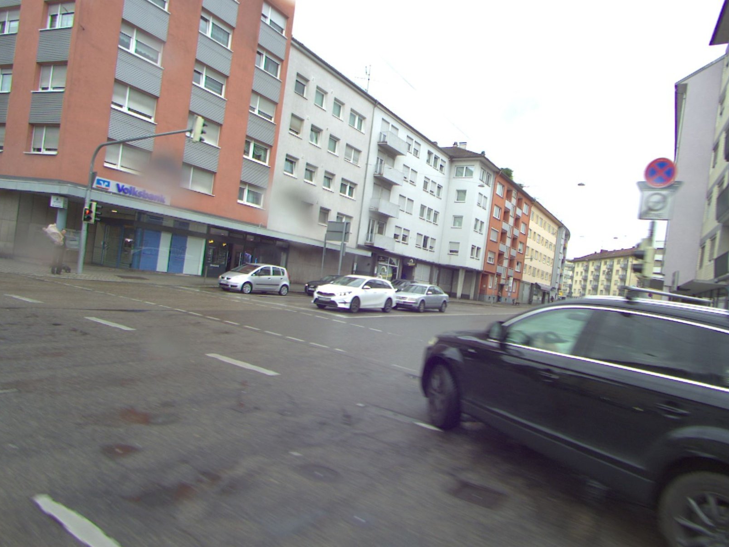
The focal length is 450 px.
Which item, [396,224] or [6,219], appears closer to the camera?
[6,219]

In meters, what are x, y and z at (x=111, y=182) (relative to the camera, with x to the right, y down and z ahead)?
(-11.76, -4.10, 21.85)

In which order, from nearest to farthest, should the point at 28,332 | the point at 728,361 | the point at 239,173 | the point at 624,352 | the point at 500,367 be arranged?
the point at 728,361
the point at 624,352
the point at 500,367
the point at 28,332
the point at 239,173

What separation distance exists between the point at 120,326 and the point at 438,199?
45443mm

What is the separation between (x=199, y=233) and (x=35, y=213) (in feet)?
24.9

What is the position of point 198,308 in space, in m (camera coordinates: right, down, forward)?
(-4.70, 0.97, 13.06)

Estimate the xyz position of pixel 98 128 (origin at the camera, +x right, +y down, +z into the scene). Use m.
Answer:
(-12.43, -6.54, 22.04)

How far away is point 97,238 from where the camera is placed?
2783 centimetres

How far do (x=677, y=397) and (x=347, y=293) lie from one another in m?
15.0

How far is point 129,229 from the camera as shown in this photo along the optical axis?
2813cm

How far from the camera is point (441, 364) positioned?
542cm

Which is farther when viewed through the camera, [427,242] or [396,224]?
[427,242]

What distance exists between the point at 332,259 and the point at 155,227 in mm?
15087

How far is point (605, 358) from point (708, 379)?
0.81 meters

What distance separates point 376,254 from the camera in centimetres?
4249

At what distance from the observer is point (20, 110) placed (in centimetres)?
2239

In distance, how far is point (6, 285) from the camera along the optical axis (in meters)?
13.3

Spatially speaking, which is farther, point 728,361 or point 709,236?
point 709,236

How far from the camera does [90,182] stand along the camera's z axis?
2024 centimetres

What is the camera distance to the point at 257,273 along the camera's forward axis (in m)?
23.2

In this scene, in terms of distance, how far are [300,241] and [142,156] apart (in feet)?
36.3

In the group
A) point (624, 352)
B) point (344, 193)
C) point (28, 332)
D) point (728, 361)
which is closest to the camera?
point (728, 361)

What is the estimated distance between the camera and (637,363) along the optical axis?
3.40 meters
